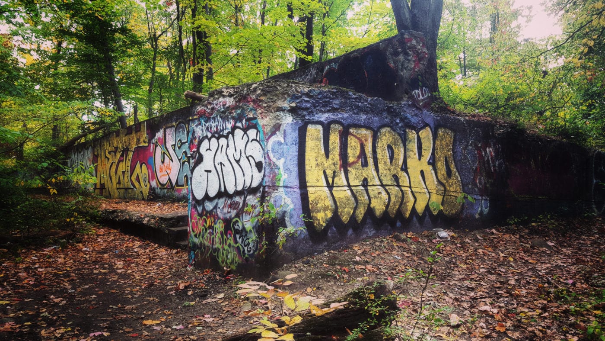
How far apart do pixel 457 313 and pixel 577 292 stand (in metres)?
1.67

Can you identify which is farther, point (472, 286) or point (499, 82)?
point (499, 82)

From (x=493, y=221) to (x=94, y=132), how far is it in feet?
57.5

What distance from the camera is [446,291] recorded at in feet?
13.7

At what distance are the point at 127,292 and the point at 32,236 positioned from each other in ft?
10.6

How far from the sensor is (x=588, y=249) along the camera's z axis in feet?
20.5

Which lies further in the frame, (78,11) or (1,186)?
(78,11)

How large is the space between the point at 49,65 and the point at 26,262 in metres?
9.71

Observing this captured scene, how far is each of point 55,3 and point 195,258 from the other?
7.79 metres

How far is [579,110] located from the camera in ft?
36.8

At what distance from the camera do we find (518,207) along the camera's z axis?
782 centimetres

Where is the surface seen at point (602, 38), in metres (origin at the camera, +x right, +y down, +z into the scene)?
(8.59, -3.78, 9.09)

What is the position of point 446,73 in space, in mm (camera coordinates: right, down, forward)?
(5689, -3813, 12539)

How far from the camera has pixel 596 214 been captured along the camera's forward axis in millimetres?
9242

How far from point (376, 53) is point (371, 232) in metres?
3.69

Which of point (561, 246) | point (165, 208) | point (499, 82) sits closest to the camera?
point (561, 246)

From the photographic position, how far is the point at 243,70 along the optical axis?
12711 mm

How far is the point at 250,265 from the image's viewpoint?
14.3 feet

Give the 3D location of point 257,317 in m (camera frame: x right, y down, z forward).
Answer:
(-0.49, 1.60, 3.45)

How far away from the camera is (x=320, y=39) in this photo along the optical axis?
41.8 feet

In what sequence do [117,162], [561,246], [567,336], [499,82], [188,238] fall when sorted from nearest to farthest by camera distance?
[567,336] → [188,238] → [561,246] → [499,82] → [117,162]

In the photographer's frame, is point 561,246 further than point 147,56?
No

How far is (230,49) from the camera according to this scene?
37.9ft
